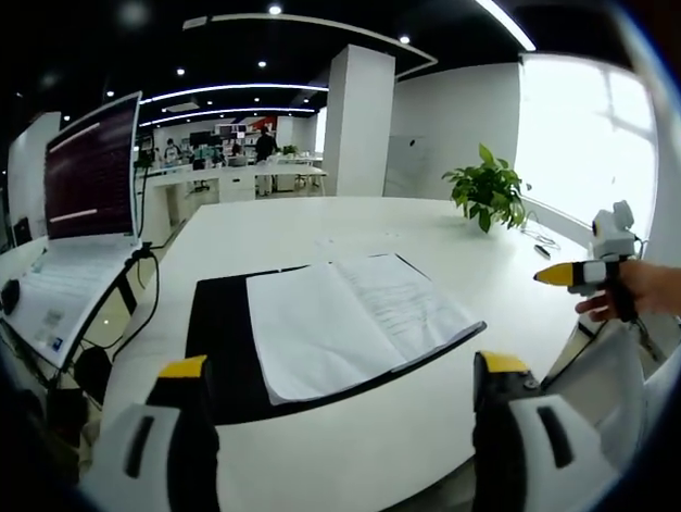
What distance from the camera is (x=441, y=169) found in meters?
2.77

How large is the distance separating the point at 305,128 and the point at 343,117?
4.43 metres

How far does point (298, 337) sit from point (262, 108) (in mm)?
6963

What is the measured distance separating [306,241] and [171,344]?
449mm

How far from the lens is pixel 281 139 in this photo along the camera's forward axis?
240.43 inches

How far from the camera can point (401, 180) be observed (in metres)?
3.50

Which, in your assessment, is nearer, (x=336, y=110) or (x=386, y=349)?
(x=386, y=349)

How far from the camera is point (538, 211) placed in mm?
1643

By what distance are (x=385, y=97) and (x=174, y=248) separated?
311.9 cm

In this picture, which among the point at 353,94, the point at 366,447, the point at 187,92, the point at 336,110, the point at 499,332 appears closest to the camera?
the point at 366,447

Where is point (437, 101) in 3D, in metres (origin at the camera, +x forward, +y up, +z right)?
(2.629, 2.310, 1.440)

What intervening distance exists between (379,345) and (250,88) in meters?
6.29

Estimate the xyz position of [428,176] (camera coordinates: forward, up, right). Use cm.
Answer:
(300.2, 114.8, 127.1)

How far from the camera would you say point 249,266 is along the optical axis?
492mm

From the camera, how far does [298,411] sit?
0.21m

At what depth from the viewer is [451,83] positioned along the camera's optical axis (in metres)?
2.31

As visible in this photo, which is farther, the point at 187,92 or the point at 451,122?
the point at 187,92

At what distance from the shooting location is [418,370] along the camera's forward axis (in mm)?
276

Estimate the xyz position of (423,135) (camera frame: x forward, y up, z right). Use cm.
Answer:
(298.9, 184.4, 125.7)

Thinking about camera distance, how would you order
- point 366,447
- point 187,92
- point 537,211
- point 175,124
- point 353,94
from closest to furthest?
point 366,447
point 537,211
point 353,94
point 187,92
point 175,124

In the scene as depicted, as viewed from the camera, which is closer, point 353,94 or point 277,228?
point 277,228

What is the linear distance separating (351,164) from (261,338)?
9.394 ft

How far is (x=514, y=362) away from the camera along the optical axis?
0.07 m
